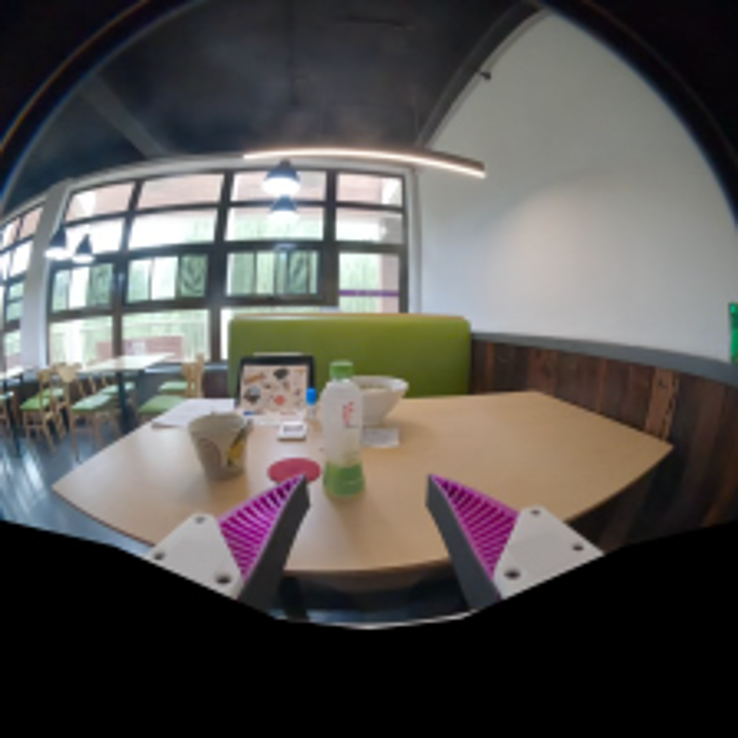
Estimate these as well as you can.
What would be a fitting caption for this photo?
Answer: An open gripper faces a restaurant table set with a bottle, a cup and a bowl.
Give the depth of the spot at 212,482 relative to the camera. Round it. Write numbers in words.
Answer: thirty-seven centimetres
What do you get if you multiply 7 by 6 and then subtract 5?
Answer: You get 37, because 7 times 6 is 42 and 42 minus 5 is 37.
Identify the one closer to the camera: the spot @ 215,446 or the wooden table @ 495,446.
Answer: the spot @ 215,446
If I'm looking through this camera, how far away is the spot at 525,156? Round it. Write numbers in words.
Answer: one hundred six centimetres
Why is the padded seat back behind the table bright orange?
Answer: It's green, not orange.
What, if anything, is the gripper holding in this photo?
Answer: The gripper is not holding anything; its two fingers are open and empty.
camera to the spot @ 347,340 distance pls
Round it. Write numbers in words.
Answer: one hundred forty-five centimetres
